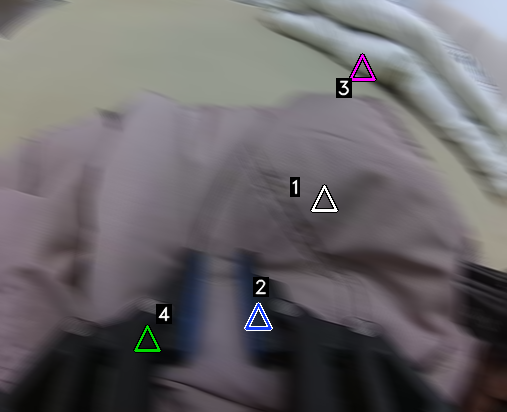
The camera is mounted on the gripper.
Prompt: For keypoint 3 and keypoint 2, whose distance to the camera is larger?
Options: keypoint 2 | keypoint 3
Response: keypoint 3

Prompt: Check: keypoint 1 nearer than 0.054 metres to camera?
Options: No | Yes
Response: No

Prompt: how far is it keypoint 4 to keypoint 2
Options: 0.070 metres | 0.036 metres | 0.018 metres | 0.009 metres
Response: 0.036 metres

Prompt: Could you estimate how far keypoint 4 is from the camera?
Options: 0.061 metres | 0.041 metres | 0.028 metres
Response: 0.061 metres

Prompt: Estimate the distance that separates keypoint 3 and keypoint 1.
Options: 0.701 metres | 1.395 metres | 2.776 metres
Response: 0.701 metres

